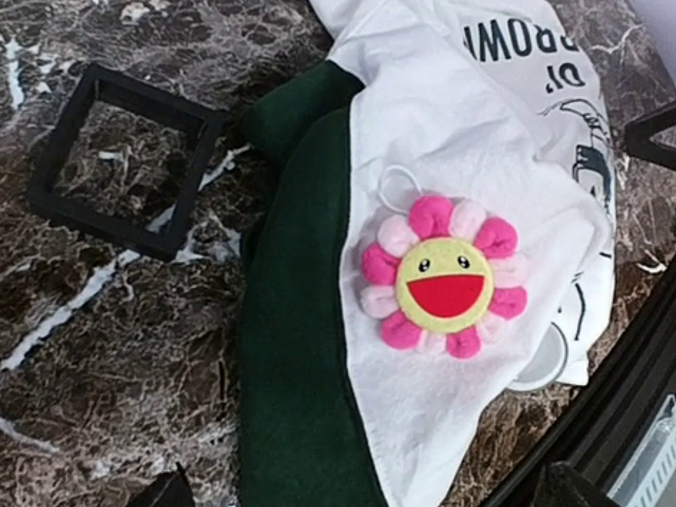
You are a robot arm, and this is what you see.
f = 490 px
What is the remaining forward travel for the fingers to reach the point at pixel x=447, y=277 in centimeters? 11 cm
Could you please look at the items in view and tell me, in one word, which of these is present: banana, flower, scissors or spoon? Flower
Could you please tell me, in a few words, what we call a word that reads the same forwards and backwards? A palindrome
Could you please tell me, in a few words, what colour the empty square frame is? Black
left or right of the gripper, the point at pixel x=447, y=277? Right
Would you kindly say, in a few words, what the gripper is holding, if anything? Nothing that can be seen
